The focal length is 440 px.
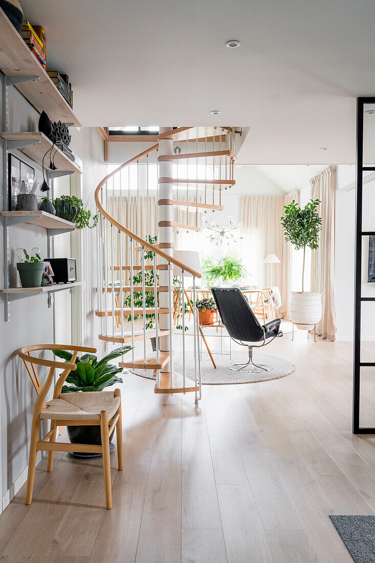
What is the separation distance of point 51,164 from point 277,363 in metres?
3.73

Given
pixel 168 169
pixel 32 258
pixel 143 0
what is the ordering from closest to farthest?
pixel 143 0, pixel 32 258, pixel 168 169

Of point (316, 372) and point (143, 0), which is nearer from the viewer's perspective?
point (143, 0)

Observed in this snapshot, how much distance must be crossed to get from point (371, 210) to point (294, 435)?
173cm

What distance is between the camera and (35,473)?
258 cm

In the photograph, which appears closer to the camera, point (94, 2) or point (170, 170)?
point (94, 2)

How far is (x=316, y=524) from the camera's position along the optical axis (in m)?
2.05

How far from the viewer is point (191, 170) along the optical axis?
28.2 ft

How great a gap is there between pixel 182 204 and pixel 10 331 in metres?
2.79

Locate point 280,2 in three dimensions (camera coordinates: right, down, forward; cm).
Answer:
(43, -128, 200)

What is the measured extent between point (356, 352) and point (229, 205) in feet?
25.0

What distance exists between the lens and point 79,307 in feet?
13.6

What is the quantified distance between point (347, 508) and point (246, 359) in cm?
339

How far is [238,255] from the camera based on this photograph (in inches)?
413

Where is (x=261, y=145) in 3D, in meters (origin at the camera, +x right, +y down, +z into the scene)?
(0.73, -1.34, 4.27)

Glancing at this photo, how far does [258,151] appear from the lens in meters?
4.51

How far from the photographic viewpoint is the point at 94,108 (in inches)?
132

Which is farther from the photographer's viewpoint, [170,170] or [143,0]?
[170,170]

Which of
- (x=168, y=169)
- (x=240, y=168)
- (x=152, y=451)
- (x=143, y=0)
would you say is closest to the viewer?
(x=143, y=0)

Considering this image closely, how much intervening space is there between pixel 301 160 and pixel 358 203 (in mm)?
1907

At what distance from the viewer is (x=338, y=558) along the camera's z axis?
5.93ft

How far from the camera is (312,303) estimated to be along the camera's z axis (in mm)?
6598

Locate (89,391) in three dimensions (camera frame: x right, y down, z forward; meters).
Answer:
(-0.62, 0.70, 2.76)
